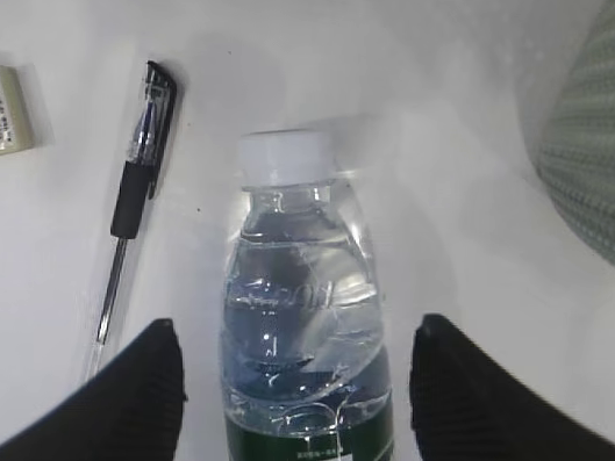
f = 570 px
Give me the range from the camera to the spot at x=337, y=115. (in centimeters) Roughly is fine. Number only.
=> 22
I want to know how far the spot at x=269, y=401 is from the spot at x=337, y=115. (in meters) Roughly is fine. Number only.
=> 0.11
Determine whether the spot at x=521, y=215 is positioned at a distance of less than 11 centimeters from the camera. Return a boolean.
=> False
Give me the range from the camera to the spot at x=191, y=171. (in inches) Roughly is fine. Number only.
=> 9
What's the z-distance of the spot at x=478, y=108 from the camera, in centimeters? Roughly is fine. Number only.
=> 22
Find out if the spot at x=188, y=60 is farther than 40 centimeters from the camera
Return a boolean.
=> False
